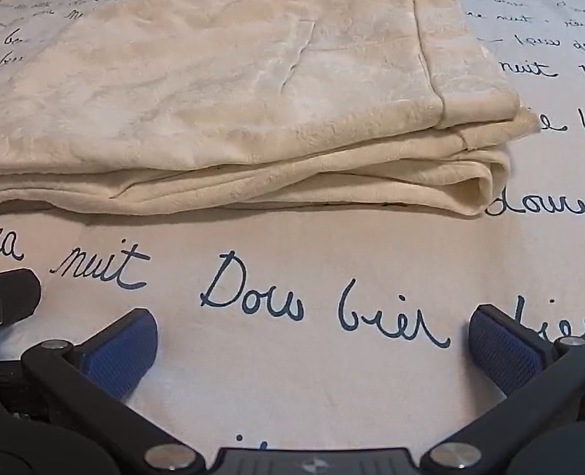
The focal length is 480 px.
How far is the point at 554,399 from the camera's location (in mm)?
68

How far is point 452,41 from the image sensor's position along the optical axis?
23.1 cm

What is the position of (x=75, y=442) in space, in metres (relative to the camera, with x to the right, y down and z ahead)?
(-0.030, 0.029, 0.059)

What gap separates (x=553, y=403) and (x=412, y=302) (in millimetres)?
86

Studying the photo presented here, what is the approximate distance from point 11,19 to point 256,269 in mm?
533

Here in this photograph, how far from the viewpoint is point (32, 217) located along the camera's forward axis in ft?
0.64

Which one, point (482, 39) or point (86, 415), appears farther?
point (482, 39)

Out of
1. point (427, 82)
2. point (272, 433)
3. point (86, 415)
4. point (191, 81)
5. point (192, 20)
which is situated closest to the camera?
point (86, 415)

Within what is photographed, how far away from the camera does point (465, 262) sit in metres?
0.16

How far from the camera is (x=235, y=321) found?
153 millimetres

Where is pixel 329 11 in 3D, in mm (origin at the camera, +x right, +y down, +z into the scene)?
(24, -149, 297)

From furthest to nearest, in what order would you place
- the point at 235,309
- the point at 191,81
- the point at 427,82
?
1. the point at 191,81
2. the point at 427,82
3. the point at 235,309

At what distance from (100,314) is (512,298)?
0.14 meters

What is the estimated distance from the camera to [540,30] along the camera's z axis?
1.124 ft

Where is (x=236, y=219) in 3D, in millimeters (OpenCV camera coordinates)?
(-22, -7, 188)

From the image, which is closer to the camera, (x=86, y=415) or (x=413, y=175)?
(x=86, y=415)

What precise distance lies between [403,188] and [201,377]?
104 mm

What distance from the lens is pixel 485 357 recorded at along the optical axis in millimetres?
123

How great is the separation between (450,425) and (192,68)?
22.0cm

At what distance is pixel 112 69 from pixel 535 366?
26.3 centimetres

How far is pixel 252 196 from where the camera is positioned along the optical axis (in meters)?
0.18

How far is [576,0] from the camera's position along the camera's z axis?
1.422 ft

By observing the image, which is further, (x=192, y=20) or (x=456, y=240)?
(x=192, y=20)
